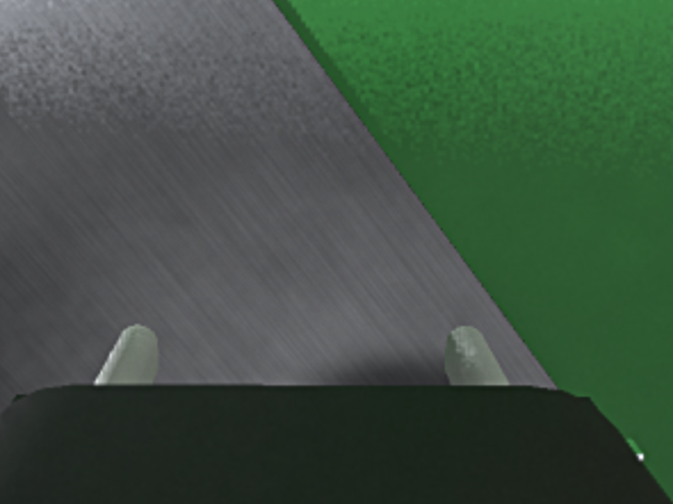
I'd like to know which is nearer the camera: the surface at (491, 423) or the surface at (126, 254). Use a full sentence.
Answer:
Of the surface at (491, 423) and the surface at (126, 254), the camera is closer to the surface at (491, 423).
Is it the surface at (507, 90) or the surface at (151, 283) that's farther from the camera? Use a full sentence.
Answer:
Measured from the camera, the farther of the surface at (507, 90) and the surface at (151, 283) is the surface at (151, 283).
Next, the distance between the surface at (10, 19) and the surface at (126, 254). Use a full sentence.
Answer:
Taking depth into account, the surface at (10, 19) and the surface at (126, 254) are 0.113 metres apart.
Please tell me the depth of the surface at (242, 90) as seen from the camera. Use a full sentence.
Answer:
From where the picture was taken, the surface at (242, 90) is about 0.306 metres away.
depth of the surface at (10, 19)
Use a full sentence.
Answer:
Relative to the camera, the surface at (10, 19) sits at a depth of 0.304 metres.
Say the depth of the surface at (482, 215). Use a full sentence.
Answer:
From the viewpoint of this photo, the surface at (482, 215) is 0.319 metres away.
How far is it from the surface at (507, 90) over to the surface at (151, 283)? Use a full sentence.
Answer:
The distance from the surface at (507, 90) to the surface at (151, 283) is 0.179 metres.
